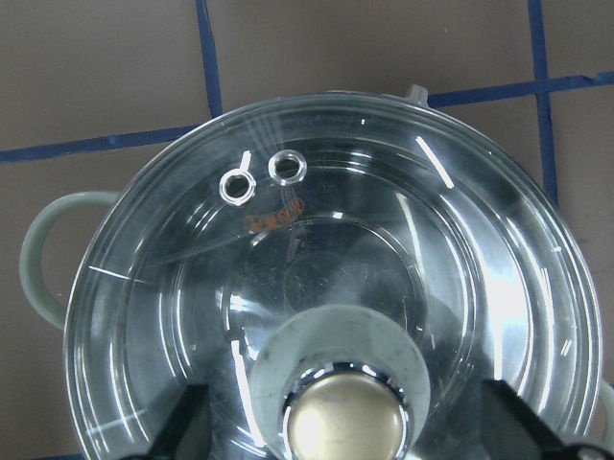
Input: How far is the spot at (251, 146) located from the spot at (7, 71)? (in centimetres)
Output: 24.3 centimetres.
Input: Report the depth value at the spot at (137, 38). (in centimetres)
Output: 32.5 centimetres.
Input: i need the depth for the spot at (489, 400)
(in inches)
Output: 5.4 inches.
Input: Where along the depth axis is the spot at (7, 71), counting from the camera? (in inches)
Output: 12.9 inches.
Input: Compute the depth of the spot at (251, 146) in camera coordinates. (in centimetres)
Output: 20.6 centimetres.
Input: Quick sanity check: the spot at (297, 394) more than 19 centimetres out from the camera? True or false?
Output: False.
